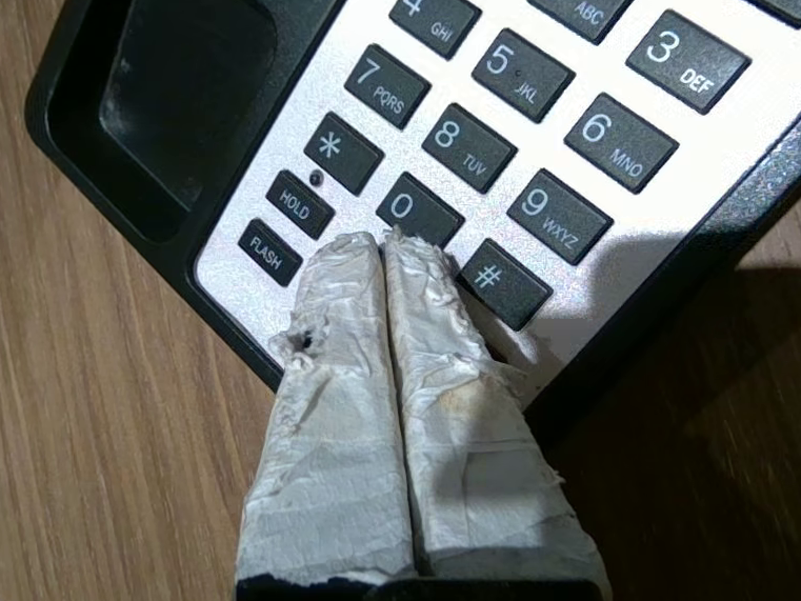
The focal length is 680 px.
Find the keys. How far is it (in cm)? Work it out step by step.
Pixel: (486, 126)
Edge pixels: (435, 123), (500, 172)
Apparent size = √((500 − 435)² + (172 − 123)²) = 81 px
Actual size ≈ 1.6 cm
Distance = focal length × actual size / apparent size = 680 × 1.6 / 81 = 13.4 cm
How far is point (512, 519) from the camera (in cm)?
7.5
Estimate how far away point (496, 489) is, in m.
0.078
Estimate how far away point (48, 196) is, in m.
0.221
